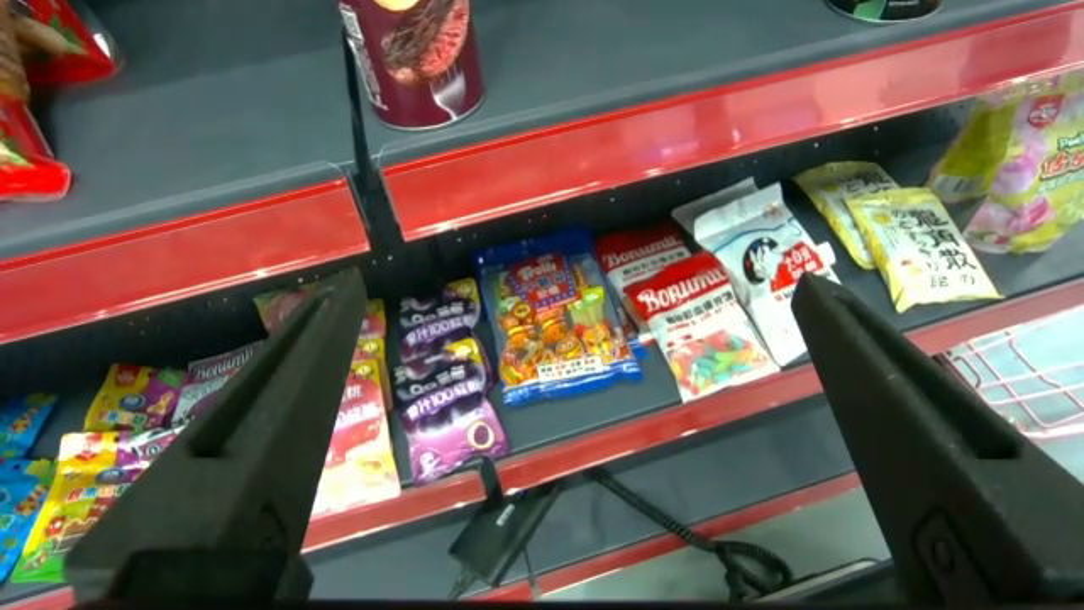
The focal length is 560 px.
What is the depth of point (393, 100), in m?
0.286
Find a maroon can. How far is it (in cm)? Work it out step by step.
Pixel: (412, 34)
Opposite edges: (359, 69), (475, 48)
Size in pixels = √((475 − 359)² + (69 − 48)²) = 118 px
True size ≈ 6.0 cm
Depth = focal length × true size / size in pixels = 560 × 6.0 / 118 = 28.5 cm
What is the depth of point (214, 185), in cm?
28.7
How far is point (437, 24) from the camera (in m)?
0.261
